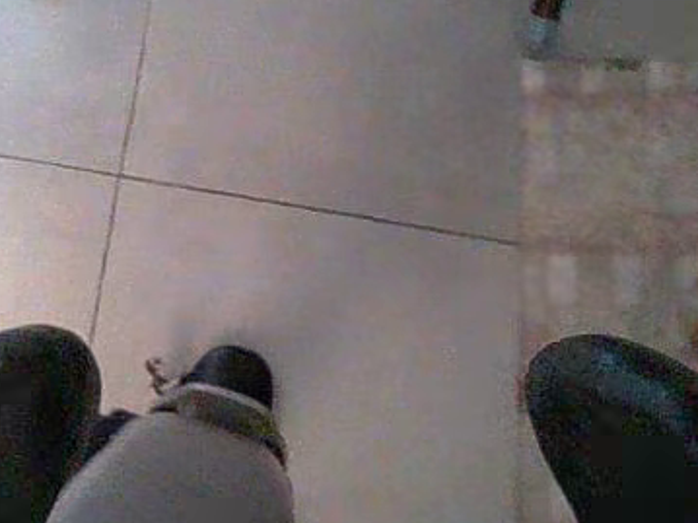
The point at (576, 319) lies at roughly 64 centimeters from the camera.
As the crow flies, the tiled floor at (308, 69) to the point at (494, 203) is 18 centimeters.
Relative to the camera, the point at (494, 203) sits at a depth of 63 centimeters.
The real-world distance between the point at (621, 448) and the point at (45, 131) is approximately 58 centimeters.
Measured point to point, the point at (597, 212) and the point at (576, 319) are 8 centimeters apart.
